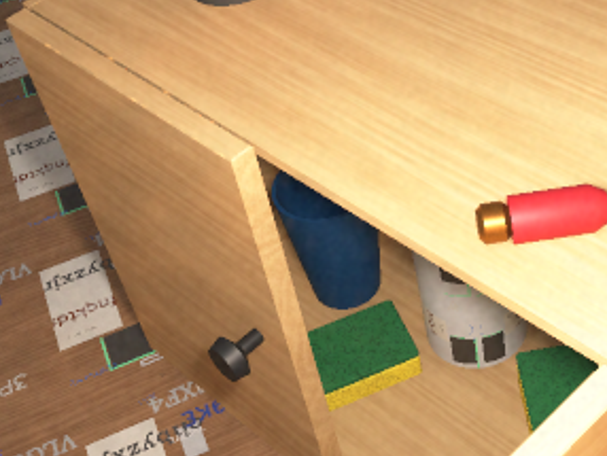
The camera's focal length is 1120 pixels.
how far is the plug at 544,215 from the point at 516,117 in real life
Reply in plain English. The estimated distance from the plug at 544,215 to the point at 516,117 is 0.086 m.
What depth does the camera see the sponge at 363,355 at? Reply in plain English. The sponge at 363,355 appears at a camera distance of 0.794 m.
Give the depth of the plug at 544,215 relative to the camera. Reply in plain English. Seen from the camera, the plug at 544,215 lies at a depth of 0.453 m.
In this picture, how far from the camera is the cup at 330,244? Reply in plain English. The cup at 330,244 is at a depth of 0.798 m.
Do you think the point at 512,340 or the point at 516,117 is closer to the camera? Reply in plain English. Checking the point at 512,340 against the point at 516,117, the one with less depth is the point at 516,117.
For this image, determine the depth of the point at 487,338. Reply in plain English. The depth of the point at 487,338 is 0.769 m.
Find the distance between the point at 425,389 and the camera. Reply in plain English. From the lens, the point at 425,389 is about 0.796 m away.
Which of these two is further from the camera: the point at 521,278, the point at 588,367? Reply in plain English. Ranking the point at 521,278 and the point at 588,367 by depth, the farther comes out as the point at 588,367.
